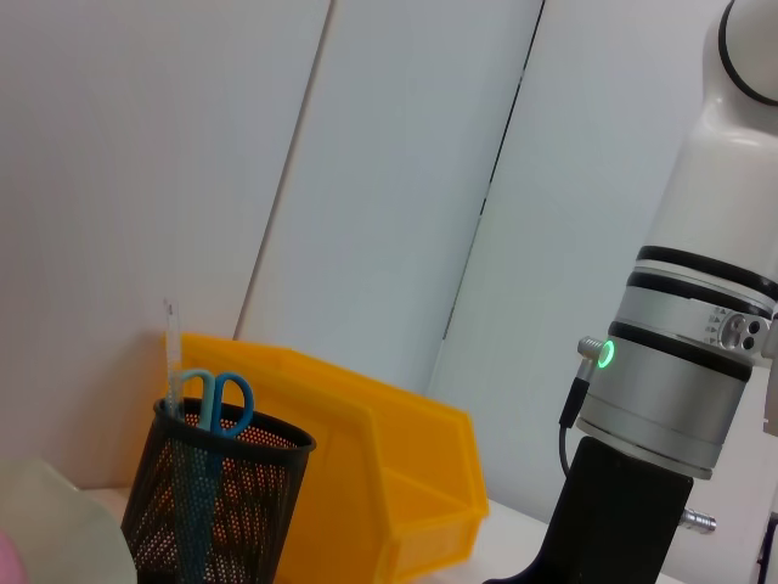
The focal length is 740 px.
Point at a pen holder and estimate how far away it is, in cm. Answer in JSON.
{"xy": [212, 501], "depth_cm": 33.9}
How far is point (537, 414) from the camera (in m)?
0.875
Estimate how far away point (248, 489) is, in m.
0.342
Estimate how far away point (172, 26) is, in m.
0.479
